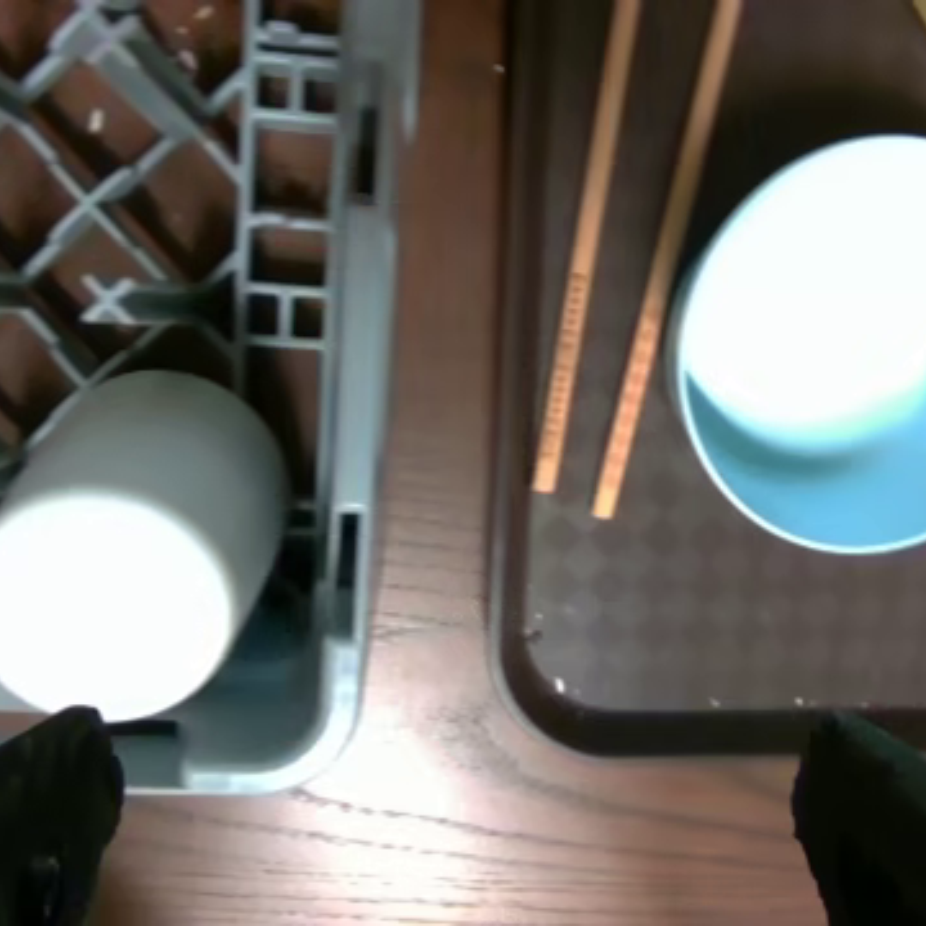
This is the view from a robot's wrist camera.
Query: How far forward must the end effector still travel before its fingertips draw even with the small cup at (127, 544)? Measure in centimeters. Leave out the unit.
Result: 7.8
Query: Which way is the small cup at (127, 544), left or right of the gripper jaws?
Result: left
